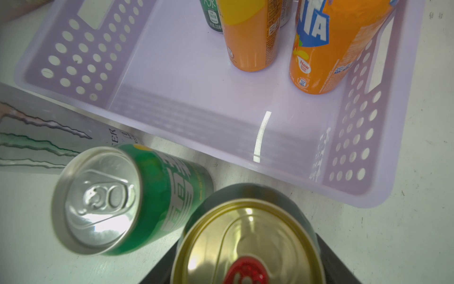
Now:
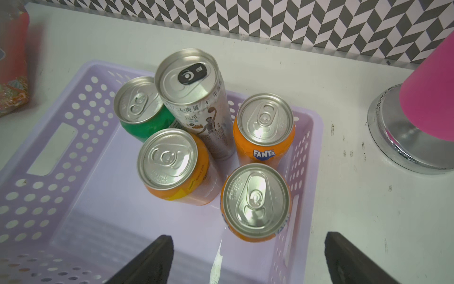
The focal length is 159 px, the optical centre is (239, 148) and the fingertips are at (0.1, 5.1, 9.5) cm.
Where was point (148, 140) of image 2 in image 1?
out of view
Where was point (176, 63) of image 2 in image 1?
out of view
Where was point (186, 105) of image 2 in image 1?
out of view
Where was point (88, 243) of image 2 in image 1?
[140, 113]
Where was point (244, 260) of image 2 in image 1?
[296, 118]
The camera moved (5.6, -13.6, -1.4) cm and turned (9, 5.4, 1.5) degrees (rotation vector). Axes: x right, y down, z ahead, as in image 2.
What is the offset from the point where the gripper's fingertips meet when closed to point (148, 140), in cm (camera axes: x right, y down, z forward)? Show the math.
In image 1: out of view, so can't triangulate
Depth ≈ 14.7 cm
Right of the camera = (x - centre x) * depth / focal length = (148 - 239) * 14.7 / 159 = -8.4 cm
Down from the camera = (y - centre y) * depth / focal length = (140 - 148) * 14.7 / 159 = -0.7 cm
Offset = (right, down, depth) - fingertips = (-8.4, -0.7, 14.7) - (0.1, 5.1, 9.5) = (-8.5, -5.8, 5.2) cm
Would the fingertips close on that exact spot? no
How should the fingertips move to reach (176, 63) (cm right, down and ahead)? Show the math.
In image 1: out of view, so can't triangulate
Depth ≈ 13.8 cm
Right of the camera ≈ -5.5 cm
Down from the camera ≈ -7.0 cm
Offset = (right, down, depth) - fingertips = (-5.5, -7.0, 13.8) - (0.1, 5.1, 9.5) = (-5.6, -12.1, 4.3) cm
Would the fingertips close on that exact spot? no
